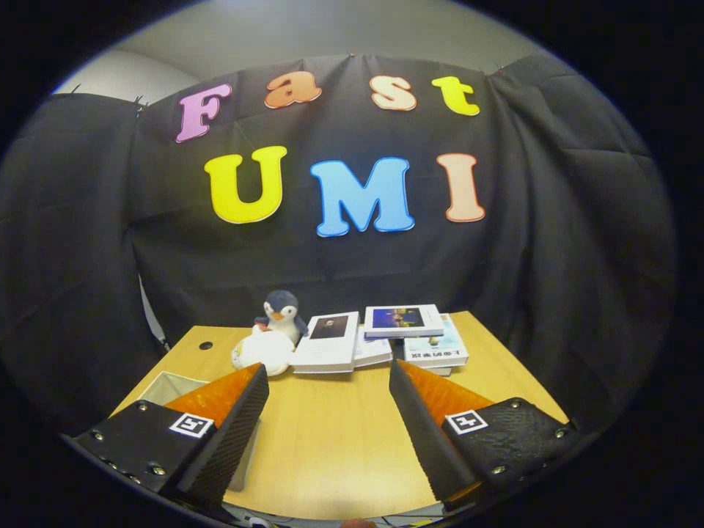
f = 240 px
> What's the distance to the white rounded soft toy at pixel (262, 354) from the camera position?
546 mm
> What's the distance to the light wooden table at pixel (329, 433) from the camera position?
381 mm
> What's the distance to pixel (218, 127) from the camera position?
720 mm
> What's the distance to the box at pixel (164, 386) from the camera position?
316 mm
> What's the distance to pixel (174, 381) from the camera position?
338 mm
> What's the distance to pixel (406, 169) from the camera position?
799 mm
